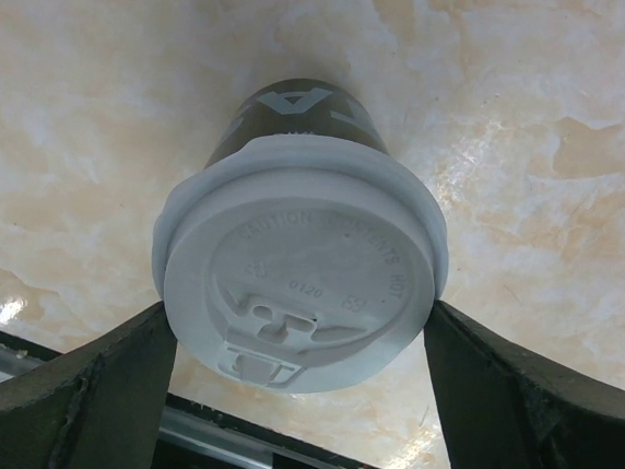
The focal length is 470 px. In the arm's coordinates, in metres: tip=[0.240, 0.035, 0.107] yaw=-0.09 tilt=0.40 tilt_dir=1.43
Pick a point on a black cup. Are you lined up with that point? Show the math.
Black cup: at (303, 105)
Where the gripper would land: (299, 314)
Gap right in the picture ≈ 0.002 m
Gap up in the picture ≈ 0.055 m
Picture right, in the arm's axes = (cos(yaw), sin(yaw)) = (cos(-0.09), sin(-0.09)) = (0.996, -0.090)
Picture up, in the arm's axes = (-sin(yaw), cos(yaw)) = (0.090, 0.996)
Move = gap right × picture right + gap up × picture up = 0.002 × (0.996, -0.090) + 0.055 × (0.090, 0.996) = (0.007, 0.055) m
Goal = tip + move = (0.240, 0.035) + (0.007, 0.055) = (0.247, 0.090) m
Distance to move = √(0.007² + 0.055²) = 0.055 m
Lined up (within 0.02 m)? 0.055 ≥ 0.02, so no
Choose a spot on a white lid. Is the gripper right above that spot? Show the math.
White lid: at (299, 257)
Where the gripper would land: (299, 314)
Gap right in the picture ≈ -0.001 m
Gap up in the picture ≈ 0.029 m
Picture right, in the arm's axes = (cos(yaw), sin(yaw)) = (cos(-0.09), sin(-0.09)) = (0.996, -0.090)
Picture up, in the arm's axes = (-sin(yaw), cos(yaw)) = (0.090, 0.996)
Move = gap right × picture right + gap up × picture up = -0.001 × (0.996, -0.090) + 0.029 × (0.090, 0.996) = (0.002, 0.029) m
Goal = tip + move = (0.240, 0.035) + (0.002, 0.029) = (0.242, 0.064) m
Distance to move = √(0.002² + 0.029²) = 0.029 m
Lined up (within 0.02 m)? 0.029 ≥ 0.02, so no
